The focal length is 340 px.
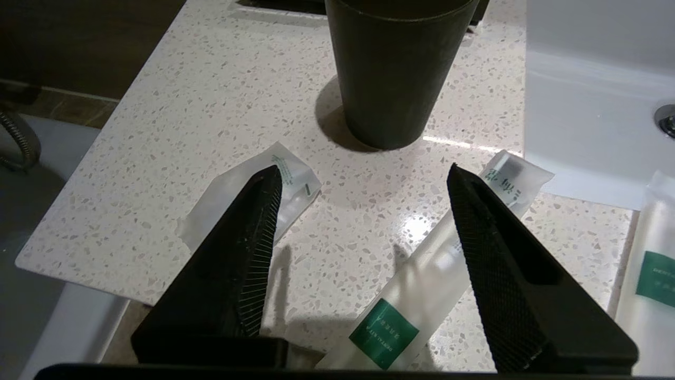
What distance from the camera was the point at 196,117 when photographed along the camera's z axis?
0.26 m

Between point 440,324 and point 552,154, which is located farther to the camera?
point 552,154

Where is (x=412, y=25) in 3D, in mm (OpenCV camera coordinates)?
(30, -69, 140)

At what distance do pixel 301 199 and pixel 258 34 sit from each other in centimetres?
17.2

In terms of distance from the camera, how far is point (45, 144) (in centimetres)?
55.7

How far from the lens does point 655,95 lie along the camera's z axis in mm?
416

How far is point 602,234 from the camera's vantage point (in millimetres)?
208

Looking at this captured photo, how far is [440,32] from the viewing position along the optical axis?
14.6 cm

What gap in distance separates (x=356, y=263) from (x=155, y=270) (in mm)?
126

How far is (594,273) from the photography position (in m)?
0.20

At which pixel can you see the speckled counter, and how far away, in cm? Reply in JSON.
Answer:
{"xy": [222, 79], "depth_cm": 28.0}

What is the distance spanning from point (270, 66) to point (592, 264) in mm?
265

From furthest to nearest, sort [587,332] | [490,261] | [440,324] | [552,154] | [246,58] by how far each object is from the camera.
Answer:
[552,154]
[246,58]
[440,324]
[490,261]
[587,332]

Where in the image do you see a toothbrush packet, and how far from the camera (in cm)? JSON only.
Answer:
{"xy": [422, 274], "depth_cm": 19.2}

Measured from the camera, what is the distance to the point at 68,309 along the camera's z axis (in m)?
0.42

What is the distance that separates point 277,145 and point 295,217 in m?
0.06

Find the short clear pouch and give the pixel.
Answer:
(298, 181)

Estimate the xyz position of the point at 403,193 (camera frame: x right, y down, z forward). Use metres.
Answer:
(0.043, -0.001, 0.227)

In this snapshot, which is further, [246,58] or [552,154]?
[552,154]

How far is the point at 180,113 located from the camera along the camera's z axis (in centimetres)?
26.7
